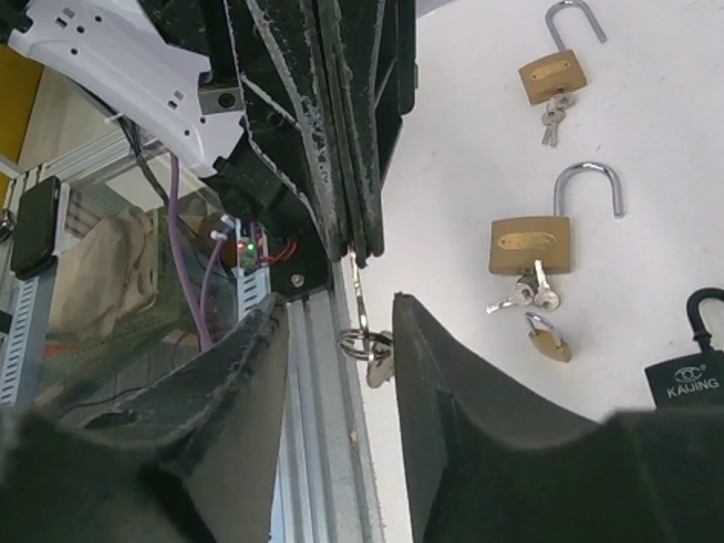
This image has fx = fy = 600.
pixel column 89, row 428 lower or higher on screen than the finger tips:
lower
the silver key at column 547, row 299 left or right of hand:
right
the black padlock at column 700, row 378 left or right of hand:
right
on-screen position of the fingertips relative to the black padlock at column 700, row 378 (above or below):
above
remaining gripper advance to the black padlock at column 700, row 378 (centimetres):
9.8
